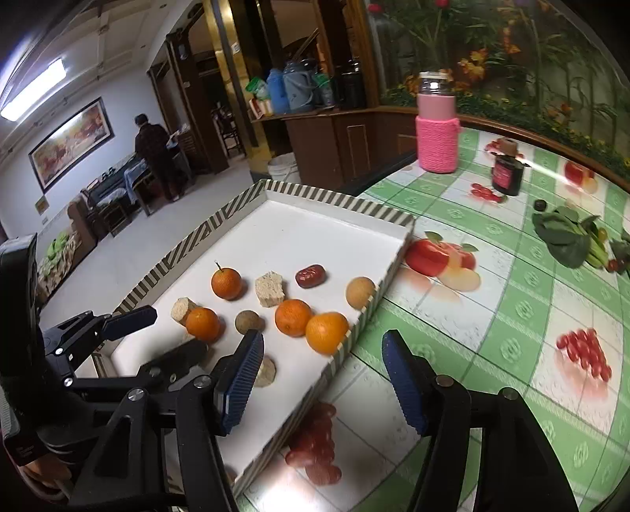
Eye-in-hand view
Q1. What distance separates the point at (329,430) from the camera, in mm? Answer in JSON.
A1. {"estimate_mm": 142}

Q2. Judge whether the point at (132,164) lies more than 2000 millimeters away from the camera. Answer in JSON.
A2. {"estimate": true}

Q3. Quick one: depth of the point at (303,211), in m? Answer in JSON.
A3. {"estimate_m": 0.317}

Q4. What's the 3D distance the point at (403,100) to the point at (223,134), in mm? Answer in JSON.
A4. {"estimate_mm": 3809}

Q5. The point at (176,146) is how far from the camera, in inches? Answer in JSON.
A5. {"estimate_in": 109.7}

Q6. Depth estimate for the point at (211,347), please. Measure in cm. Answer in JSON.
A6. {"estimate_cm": 19.8}

